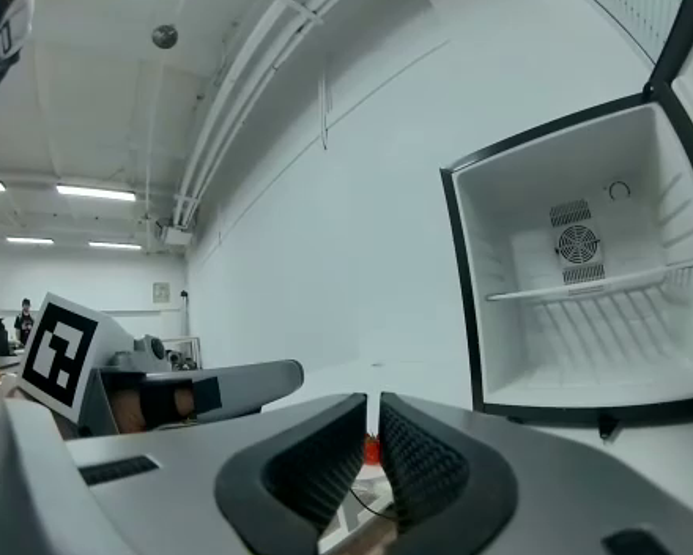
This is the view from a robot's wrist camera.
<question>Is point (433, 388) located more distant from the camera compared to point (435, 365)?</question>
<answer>no</answer>
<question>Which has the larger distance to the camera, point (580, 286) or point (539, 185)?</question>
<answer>point (539, 185)</answer>
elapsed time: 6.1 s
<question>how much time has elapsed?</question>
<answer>6.1 seconds have elapsed.</answer>
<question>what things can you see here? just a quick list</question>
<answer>gripper, mini fridge, black and white marker, ceiling lights, pipes, small red object, person</answer>
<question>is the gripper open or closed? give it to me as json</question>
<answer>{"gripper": "closed"}</answer>
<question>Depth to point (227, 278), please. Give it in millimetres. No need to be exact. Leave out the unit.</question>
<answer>2842</answer>
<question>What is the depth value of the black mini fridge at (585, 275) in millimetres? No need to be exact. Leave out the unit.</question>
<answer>352</answer>
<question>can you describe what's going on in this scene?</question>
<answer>a gripper with dark textured fingertips is in the foreground, with a small red object visible just beyond the tips. on the right there's an open, empty mini fridge with a white interior and a shelf. the room is white and industrial looking, with pipes and strip lights overhead and a person far off on the left.</answer>
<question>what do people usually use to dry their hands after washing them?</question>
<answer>a towel</answer>
